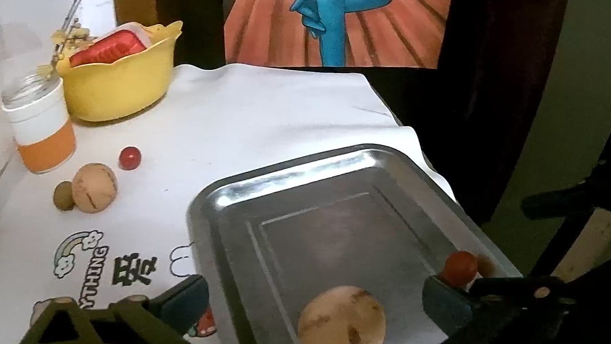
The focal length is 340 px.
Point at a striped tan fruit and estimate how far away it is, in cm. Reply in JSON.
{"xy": [341, 327], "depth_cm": 16.0}
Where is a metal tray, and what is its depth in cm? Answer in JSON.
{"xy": [283, 233], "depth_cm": 26.1}
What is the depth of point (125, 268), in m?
0.22
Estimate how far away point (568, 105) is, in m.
0.57
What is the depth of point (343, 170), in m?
0.32
